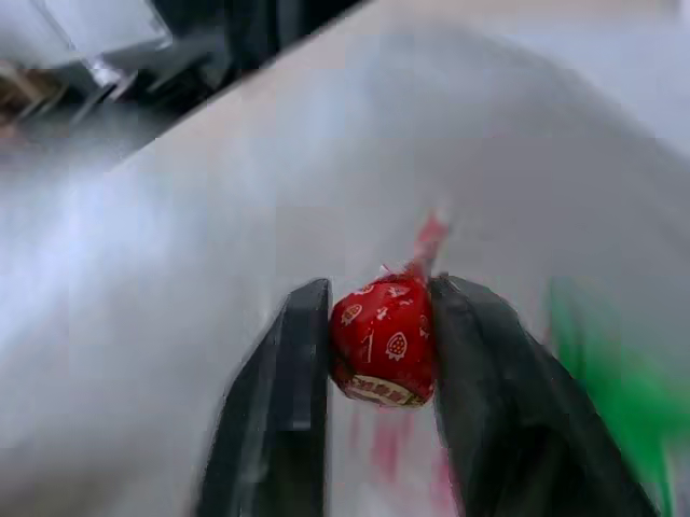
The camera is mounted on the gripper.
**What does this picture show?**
It shows a dark gripper pinching a small red-wrapped item, possibly a sweet, above a blurry light grey surface.

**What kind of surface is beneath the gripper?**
A smooth, pale grey surface

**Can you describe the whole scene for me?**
A dark two-fingered gripper is holding a small item in a red wrapper with a strawberry pattern and a twisted end. Behind it is a blurry pale grey surface, with a bright green shape on the right and some pinkish-red patches below. The top left corner shows a dark, cluttered background.

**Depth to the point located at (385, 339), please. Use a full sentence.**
From where the picture was taken, the point located at (385, 339) is about 8.1 cm away.

